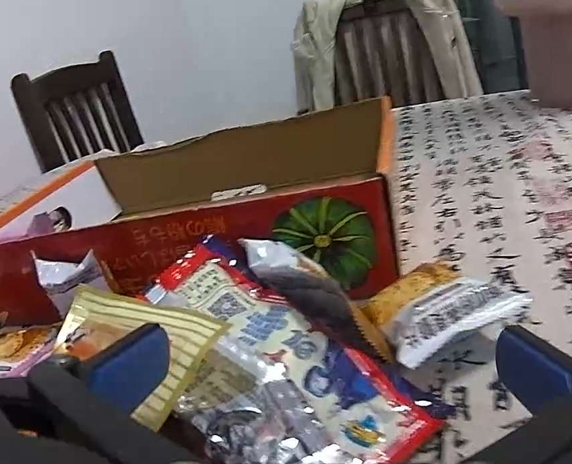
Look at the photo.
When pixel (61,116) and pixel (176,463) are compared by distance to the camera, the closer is pixel (176,463).
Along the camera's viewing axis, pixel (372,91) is 145.1cm out.
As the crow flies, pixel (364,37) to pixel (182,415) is 143.0cm.
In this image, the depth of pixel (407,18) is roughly 135.1cm.
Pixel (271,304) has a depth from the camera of 22.4cm.
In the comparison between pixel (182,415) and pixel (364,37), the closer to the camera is pixel (182,415).
